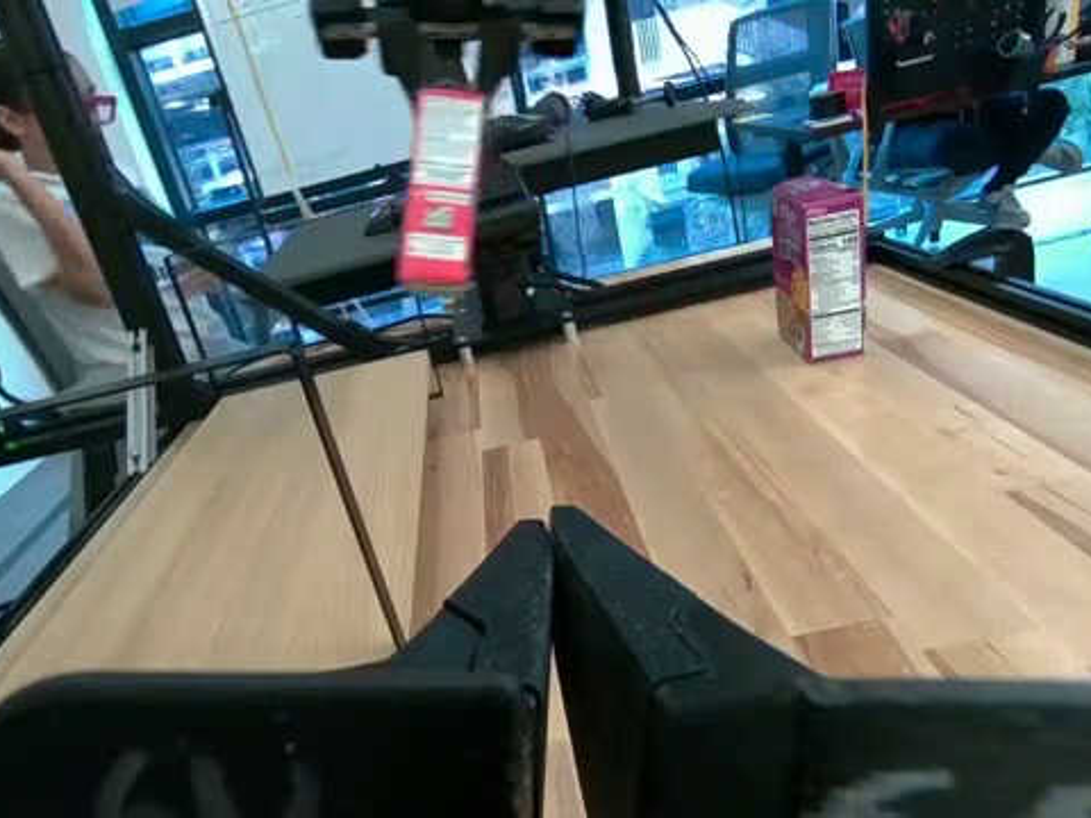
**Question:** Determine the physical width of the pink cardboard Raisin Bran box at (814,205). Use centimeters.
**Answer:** 6.6 cm.

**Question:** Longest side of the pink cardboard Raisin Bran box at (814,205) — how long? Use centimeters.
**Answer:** 13.1 cm.

